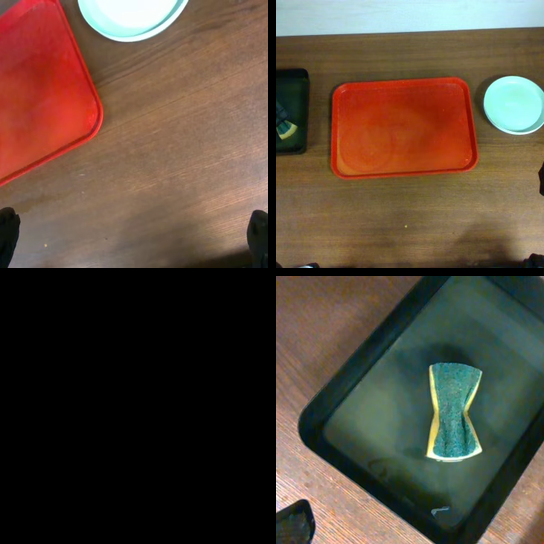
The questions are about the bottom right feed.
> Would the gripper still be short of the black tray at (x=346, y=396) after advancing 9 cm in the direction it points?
yes
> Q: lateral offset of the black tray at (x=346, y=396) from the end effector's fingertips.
left by 9.8 cm
